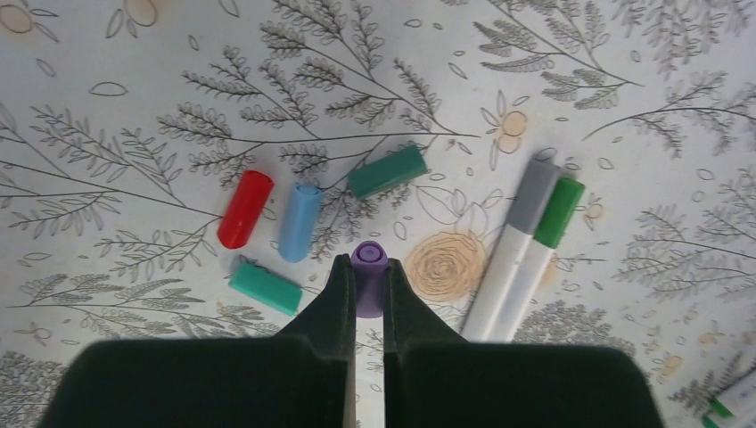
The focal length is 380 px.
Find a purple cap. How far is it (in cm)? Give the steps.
Pixel: (368, 256)
Edges: (369, 241), (369, 317)
Size in pixels = 317 - 241 = 76 px
Real size ≈ 2.7 cm
Distance = focal length * real size / size in pixels = 380 * 2.7 / 76 = 13.5 cm
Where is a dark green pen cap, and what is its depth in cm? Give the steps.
Pixel: (400, 167)
Edges: (350, 188), (421, 157)
Size in pixels = sqrt((421 - 350)^2 + (188 - 157)^2) = 77 px
Real size ≈ 3.0 cm
Distance = focal length * real size / size in pixels = 380 * 3.0 / 77 = 14.8 cm
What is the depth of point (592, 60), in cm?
15.0
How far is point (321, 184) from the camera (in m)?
0.155
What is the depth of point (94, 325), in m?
0.168
